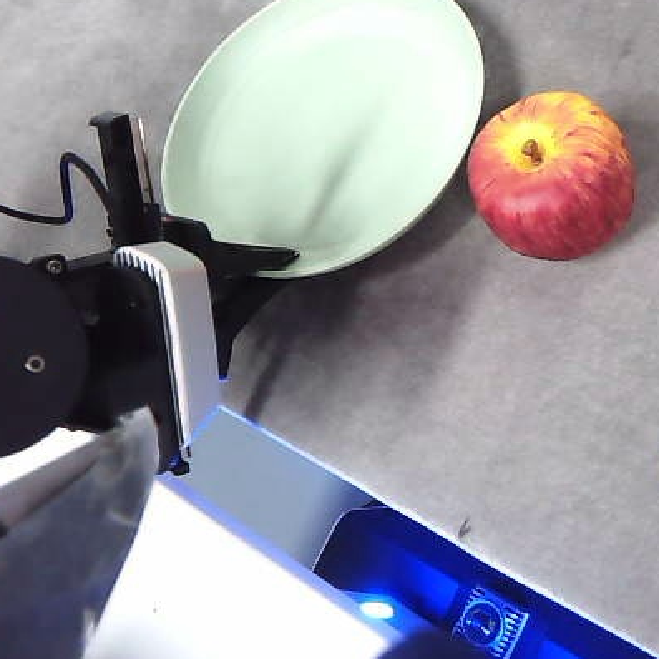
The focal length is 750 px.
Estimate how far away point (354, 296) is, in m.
0.407
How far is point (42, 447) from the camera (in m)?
0.423
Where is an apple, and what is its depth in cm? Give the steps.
Location: (553, 173)
Opposite edges: (507, 108), (600, 248)
Size in pixels = √((600 - 507)² + (248 - 108)²) = 168 px
Actual size ≈ 7.4 cm
Distance from the camera = focal length · actual size / size in pixels = 750 · 7.4 / 168 = 33.0 cm
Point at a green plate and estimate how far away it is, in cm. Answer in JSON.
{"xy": [331, 115], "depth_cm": 45.2}
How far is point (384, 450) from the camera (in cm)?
37.3
